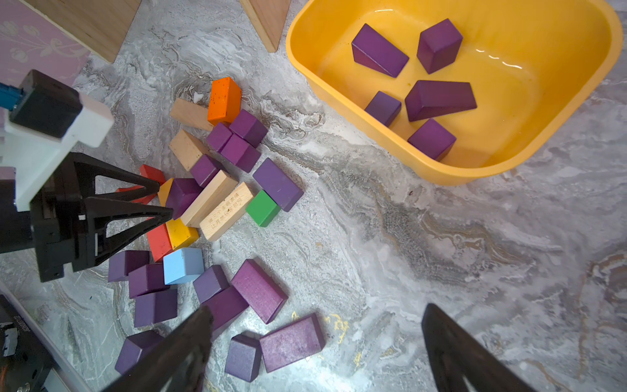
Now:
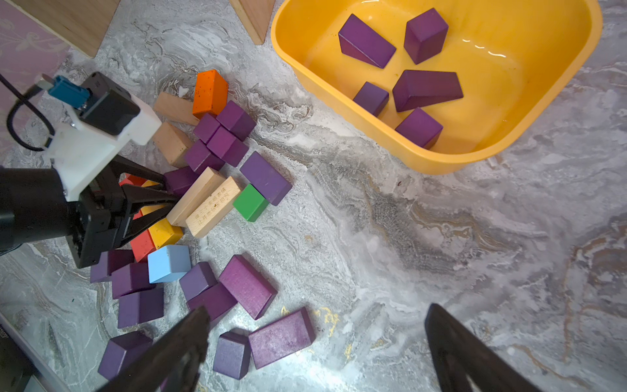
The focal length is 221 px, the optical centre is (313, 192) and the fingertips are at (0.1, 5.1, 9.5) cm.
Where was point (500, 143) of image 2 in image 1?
[515, 158]
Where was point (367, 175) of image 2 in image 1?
[378, 184]
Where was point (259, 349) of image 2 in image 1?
[269, 352]
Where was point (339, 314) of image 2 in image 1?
[349, 321]
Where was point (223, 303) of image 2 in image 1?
[235, 306]
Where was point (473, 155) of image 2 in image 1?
[487, 169]
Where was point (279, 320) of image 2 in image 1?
[290, 325]
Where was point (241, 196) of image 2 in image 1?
[253, 201]
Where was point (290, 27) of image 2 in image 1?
[304, 36]
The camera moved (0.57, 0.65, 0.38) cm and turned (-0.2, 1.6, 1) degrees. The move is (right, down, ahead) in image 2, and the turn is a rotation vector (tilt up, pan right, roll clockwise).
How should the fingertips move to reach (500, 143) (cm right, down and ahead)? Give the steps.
Match in image 1: (515, 158)
Lens distortion: small, but non-square pixels can throw off triangulation
Depth: about 14.5 cm
Right of the camera: about 12.3 cm
Down from the camera: about -3.0 cm
From the fingertips = (right, down, depth) - fingertips = (12.3, -3.0, 14.5) - (0.1, 5.1, 9.5) = (12.2, -8.1, 5.0) cm
Between the fingers? no
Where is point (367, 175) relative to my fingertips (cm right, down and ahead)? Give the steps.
Match in image 1: (378, 184)
Lens distortion: small
With the camera's turn undone = (378, 184) rotated by (0.2, -1.6, -1) degrees = (371, 182)
Shift in y = 182 - 175 = 7 px, too small to triangulate
Depth: about 23.3 cm
Right of the camera: about 5.7 cm
Down from the camera: about -1.6 cm
From the fingertips = (right, down, depth) - fingertips = (5.7, -1.6, 23.3) - (0.1, 5.1, 9.5) = (5.6, -6.7, 13.8) cm
Between the fingers? no
